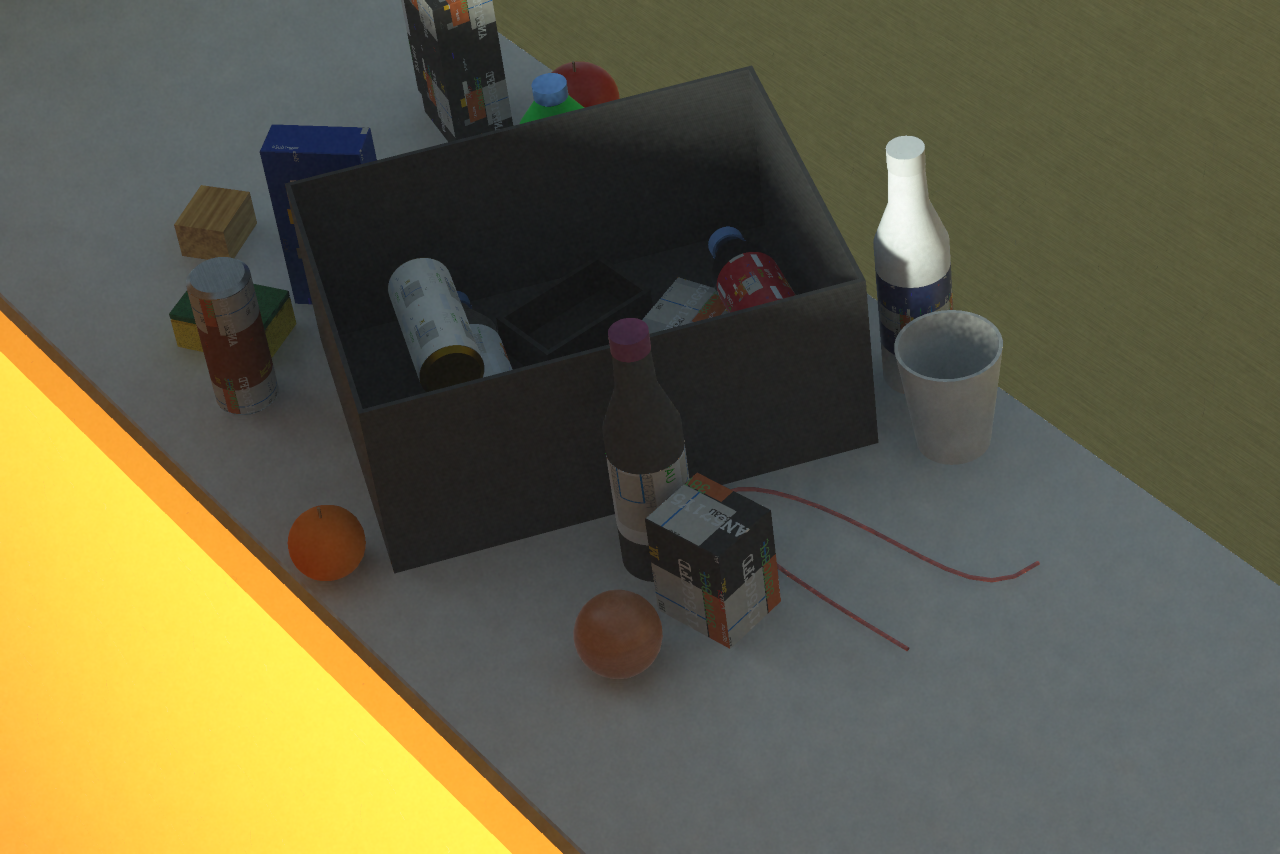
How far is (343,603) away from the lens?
2.502 metres

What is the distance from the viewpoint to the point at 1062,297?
3.947 meters

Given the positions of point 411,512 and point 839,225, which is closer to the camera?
point 411,512

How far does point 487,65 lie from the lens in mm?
2863

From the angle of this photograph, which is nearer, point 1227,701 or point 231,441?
point 1227,701

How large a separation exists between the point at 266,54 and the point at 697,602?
90.1 cm

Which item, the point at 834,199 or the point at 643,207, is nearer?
the point at 643,207

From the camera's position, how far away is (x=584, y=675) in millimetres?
2418

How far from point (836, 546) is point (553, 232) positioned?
416 mm

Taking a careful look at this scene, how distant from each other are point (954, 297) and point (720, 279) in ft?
4.519

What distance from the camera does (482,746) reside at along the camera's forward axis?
7.795 feet

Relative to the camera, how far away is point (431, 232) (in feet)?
8.832

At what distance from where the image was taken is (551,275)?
2.756m

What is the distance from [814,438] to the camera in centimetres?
254.9

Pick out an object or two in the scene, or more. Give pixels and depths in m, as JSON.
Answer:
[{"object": "block", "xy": [215, 223], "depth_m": 2.815}, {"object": "can", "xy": [232, 335], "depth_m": 2.615}]

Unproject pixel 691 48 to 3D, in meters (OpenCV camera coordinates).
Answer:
(0.071, -0.519, 4.411)

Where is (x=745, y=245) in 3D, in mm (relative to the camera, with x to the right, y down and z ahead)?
(87, -149, 2639)

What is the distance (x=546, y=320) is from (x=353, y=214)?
18.8 cm
